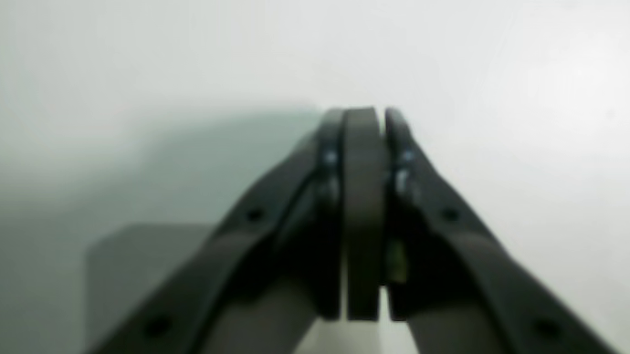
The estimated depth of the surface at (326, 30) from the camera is 14 centimetres.
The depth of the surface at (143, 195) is 15 centimetres.
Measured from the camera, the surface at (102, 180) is 14 centimetres away.
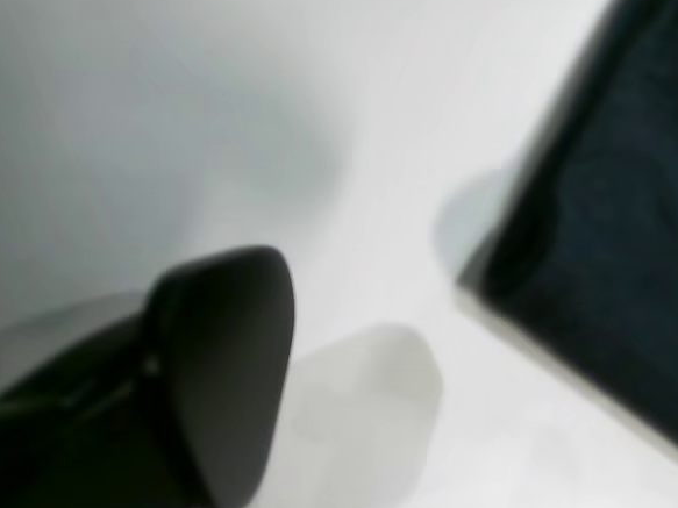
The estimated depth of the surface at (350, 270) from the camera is 17 centimetres.
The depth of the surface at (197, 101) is 17 centimetres.
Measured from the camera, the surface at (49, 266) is 16 centimetres away.
